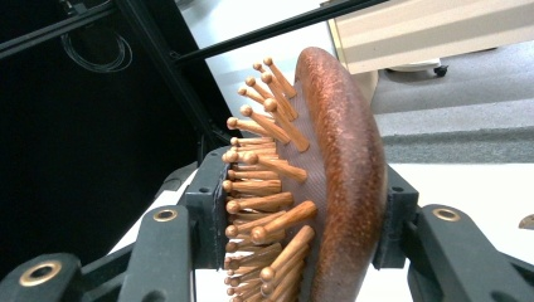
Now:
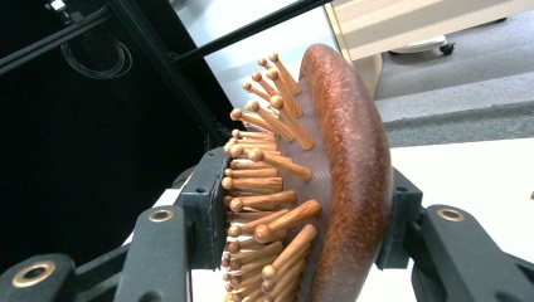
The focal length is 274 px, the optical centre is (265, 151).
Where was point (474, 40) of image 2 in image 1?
[466, 65]
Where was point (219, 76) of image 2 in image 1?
[219, 78]
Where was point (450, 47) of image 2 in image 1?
[443, 69]
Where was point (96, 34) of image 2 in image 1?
[98, 27]
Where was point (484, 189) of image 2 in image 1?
[476, 215]
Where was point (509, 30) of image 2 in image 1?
[499, 59]
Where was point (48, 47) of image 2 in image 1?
[48, 36]
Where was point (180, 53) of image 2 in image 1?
[182, 53]
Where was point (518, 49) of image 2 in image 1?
[506, 77]
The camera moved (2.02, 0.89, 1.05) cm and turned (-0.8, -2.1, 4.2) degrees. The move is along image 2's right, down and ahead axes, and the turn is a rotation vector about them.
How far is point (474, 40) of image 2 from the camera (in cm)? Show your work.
In image 1: (466, 65)
Lens distortion: small
With the camera's turn undone = (466, 65) rotated by (0.8, 2.1, -4.2) degrees = (476, 43)
Parallax in y = 43 - 40 = 3 px, too small to triangulate
Depth ≈ 149.2 cm
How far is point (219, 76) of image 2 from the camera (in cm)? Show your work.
In image 1: (219, 78)
Lens distortion: small
With the camera's turn undone = (219, 78) rotated by (0.8, 2.1, -4.2) degrees = (224, 78)
Parallax in x = 224 - 219 = 5 px, too small to triangulate
Depth ≈ 158.8 cm
